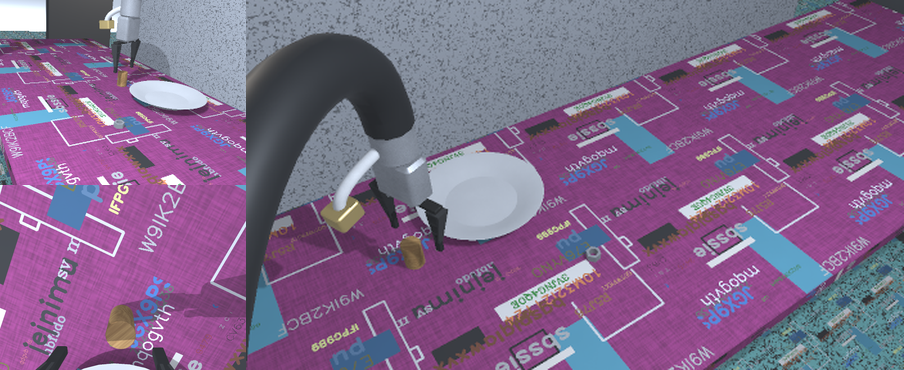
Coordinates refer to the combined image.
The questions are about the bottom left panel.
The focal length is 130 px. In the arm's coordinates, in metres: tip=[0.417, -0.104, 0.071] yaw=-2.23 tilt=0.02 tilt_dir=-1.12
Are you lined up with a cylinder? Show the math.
Cylinder: at (121, 327)
Going straight down, the gripper lands at: (110, 343)
Gap right in the image ≈ 0.010 m
Gap up in the image ≈ 0.015 m
Image right, in the arm's axes = (cos(yaw), sin(yaw)) = (cos(-2.23), sin(-2.23)) = (-0.612, -0.790)
Image up, in the arm's axes = (-sin(yaw), cos(yaw)) = (0.790, -0.612)
Move = gap right · image right + gap up · image up = 0.010 · (-0.612, -0.790) + 0.015 · (0.790, -0.612) = (0.006, -0.017) m
Target = tip + move = (0.417, -0.104) + (0.006, -0.017) = (0.423, -0.121) m
Length of the move = √(0.006² + (-0.017)²) = 0.018 m
Lined up (within 0.02 m)? 0.018 < 0.02, so yes
